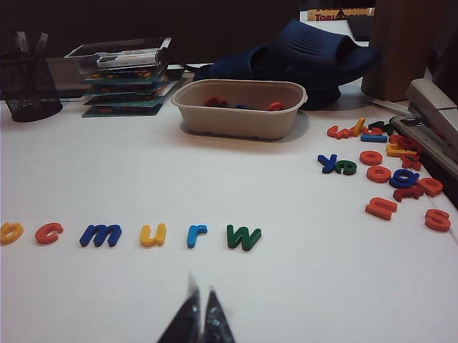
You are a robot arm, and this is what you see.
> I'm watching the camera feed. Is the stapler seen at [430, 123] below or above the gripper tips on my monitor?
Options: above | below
above
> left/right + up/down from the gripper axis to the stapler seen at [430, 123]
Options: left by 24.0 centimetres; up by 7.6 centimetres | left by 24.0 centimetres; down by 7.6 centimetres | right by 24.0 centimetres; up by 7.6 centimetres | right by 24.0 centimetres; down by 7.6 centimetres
right by 24.0 centimetres; down by 7.6 centimetres
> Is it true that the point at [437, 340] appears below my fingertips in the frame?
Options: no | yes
yes
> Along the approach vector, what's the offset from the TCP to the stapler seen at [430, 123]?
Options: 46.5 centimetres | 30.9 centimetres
30.9 centimetres
